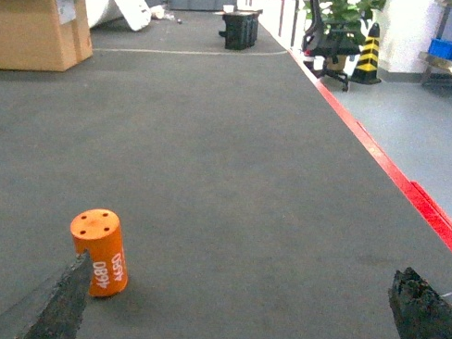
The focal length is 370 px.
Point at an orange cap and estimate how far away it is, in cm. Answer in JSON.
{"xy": [100, 252], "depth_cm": 34.0}
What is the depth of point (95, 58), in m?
1.326
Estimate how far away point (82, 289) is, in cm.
9.6
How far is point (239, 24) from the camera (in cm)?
146.8
